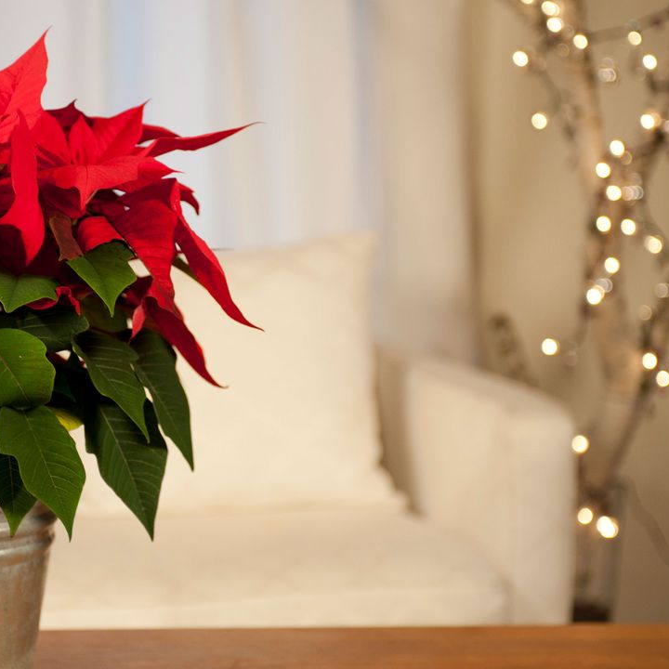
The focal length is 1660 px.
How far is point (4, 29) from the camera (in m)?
3.164
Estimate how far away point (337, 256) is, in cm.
279.2
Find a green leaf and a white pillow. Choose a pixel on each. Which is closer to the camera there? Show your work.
Green leaf: pixel (164, 388), depth ≈ 114.8 cm
White pillow: pixel (280, 388), depth ≈ 262.2 cm
Depths: 114.8 < 262.2
Answer: green leaf
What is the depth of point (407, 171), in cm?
340.7
